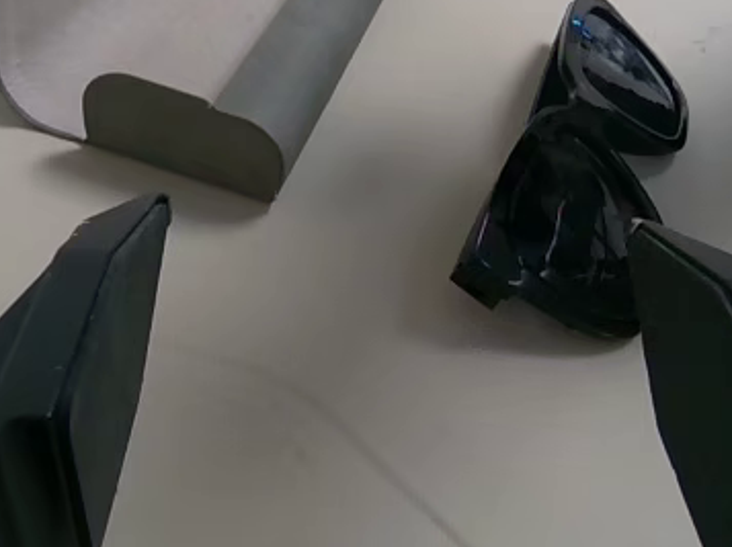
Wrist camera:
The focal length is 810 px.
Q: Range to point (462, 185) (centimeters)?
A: 24 cm.
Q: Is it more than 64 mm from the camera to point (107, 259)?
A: yes
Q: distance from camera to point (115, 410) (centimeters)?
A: That's 10 cm.
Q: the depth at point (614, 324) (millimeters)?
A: Roughly 207 mm.
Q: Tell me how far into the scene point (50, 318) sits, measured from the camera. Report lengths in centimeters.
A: 9 cm from the camera.
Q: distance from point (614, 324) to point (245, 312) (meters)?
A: Looks like 0.09 m.
